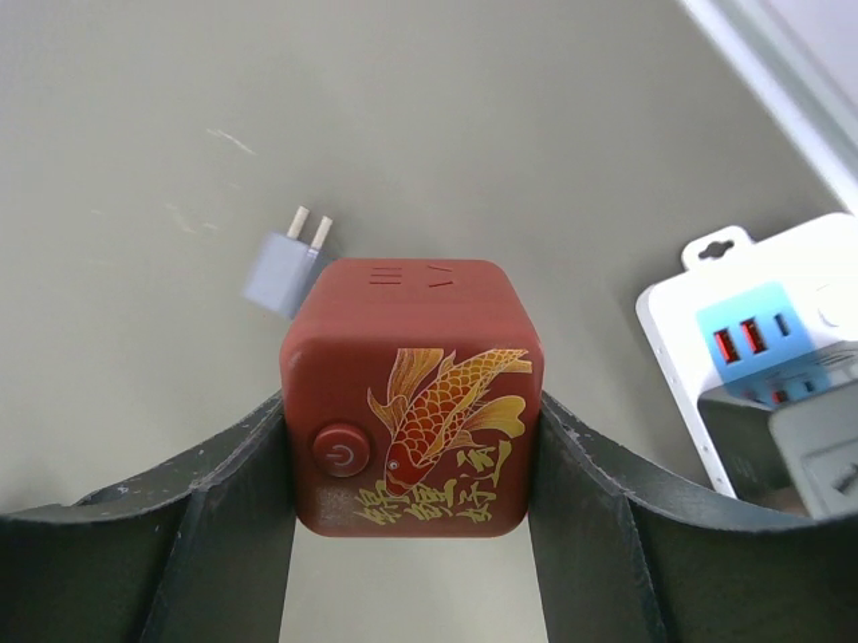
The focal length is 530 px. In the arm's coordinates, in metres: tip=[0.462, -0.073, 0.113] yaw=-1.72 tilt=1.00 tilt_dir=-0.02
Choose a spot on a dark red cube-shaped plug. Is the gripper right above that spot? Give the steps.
Dark red cube-shaped plug: at (412, 358)
Where the gripper would land: (415, 397)
Error right in the image: about 0.008 m
Error up in the image: about 0.009 m
Image right, in the arm's axes = (cos(yaw), sin(yaw)) = (cos(-1.72), sin(-1.72)) = (-0.149, -0.989)
Image up, in the arm's axes = (-sin(yaw), cos(yaw)) = (0.989, -0.149)
Move = error right * image right + error up * image up = 0.008 * (-0.149, -0.989) + 0.009 * (0.989, -0.149) = (0.008, -0.009) m
Target = tip + move = (0.462, -0.073) + (0.008, -0.009) = (0.470, -0.082) m
Distance to move = sqrt(0.008^2 + (-0.009)^2) = 0.012 m
Lined up (within 0.02 m)? 0.012 < 0.02, so yes
